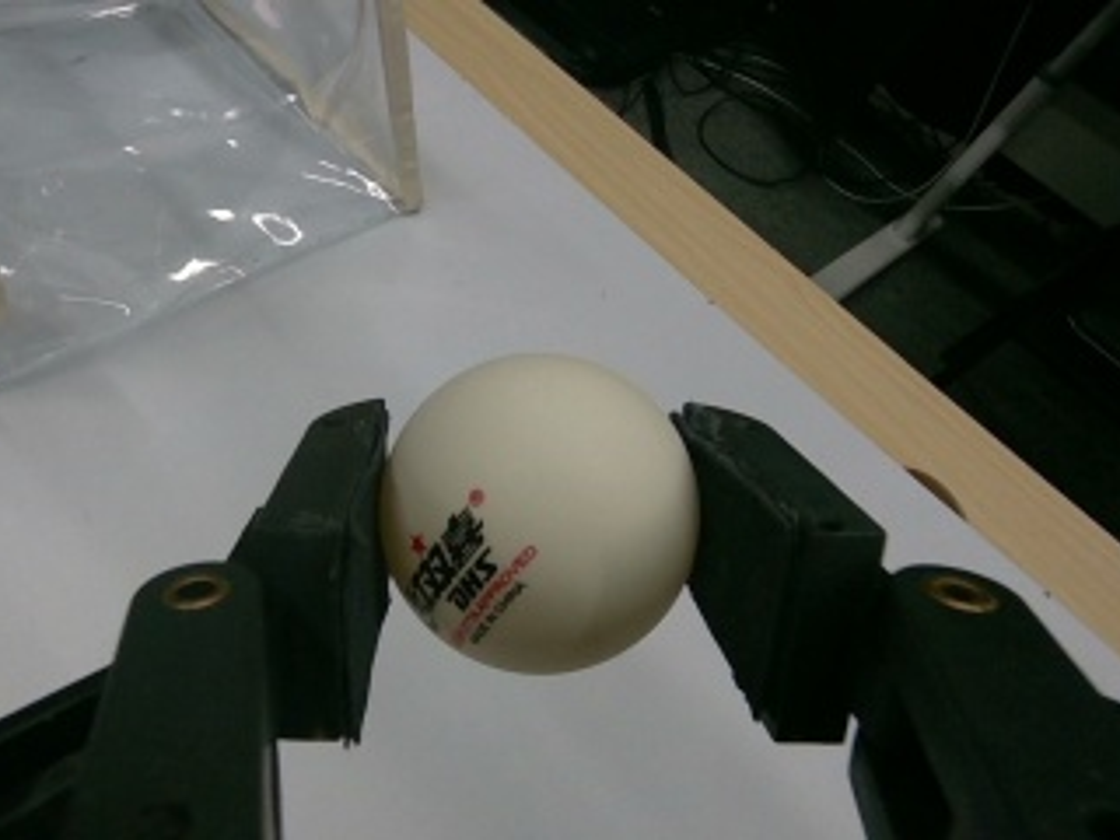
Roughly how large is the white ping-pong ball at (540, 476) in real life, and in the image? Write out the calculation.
Physical span: about 3.4 cm
Edge pixels: (540, 355), (540, 670)
Span in the image = 670 - 355 = 315 px
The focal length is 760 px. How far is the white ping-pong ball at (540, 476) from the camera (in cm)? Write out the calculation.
Distance = focal length * physical span / span in the image = 760 * 3.4 / 315 = 8.2 cm
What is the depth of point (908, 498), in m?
0.348
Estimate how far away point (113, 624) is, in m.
0.247
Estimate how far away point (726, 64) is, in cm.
174.8
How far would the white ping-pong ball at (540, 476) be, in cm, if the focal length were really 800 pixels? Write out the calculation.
Distance = focal length * physical span / span in the image = 800 * 3.4 / 315 = 8.6 cm
